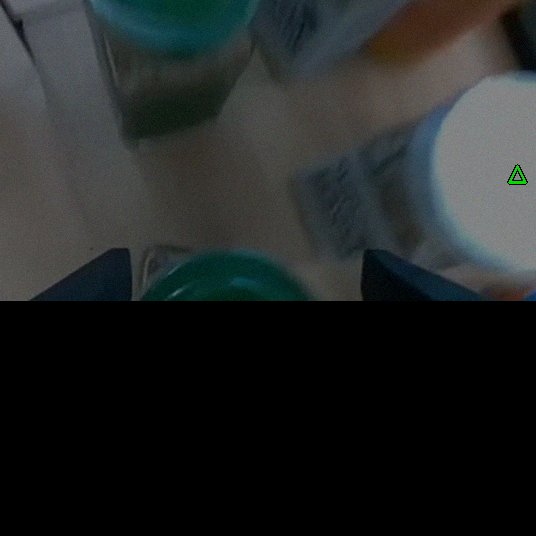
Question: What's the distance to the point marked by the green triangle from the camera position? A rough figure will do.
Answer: Roughly 5 inches from the viewpoint.

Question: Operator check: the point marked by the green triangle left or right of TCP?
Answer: For the point marked by the green triangle, it's right.

